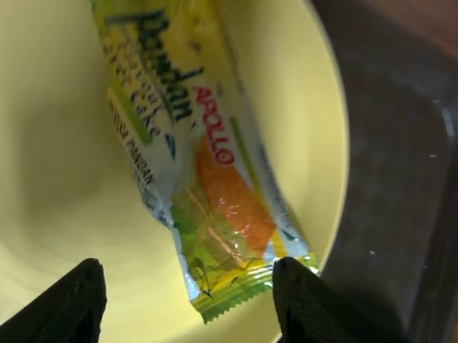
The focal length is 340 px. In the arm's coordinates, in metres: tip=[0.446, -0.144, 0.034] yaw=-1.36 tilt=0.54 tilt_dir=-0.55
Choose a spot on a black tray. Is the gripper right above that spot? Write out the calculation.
Black tray: at (422, 132)
Where the gripper would land: (143, 235)
Gap right in the image ≈ 0.158 m
Gap up in the image ≈ 0.043 m
Image right, in the arm's axes = (cos(yaw), sin(yaw)) = (cos(-1.36), sin(-1.36)) = (0.209, -0.978)
Image up, in the arm's axes = (-sin(yaw), cos(yaw)) = (0.978, 0.209)
Move = gap right * image right + gap up * image up = 0.158 * (0.209, -0.978) + 0.043 * (0.978, 0.209) = (0.075, -0.146) m
Goal = tip + move = (0.446, -0.144) + (0.075, -0.146) = (0.521, -0.290) m
Distance to move = sqrt(0.075^2 + (-0.146)^2) = 0.164 m
Lined up (within 0.02 m)? 0.164 >= 0.02, so no
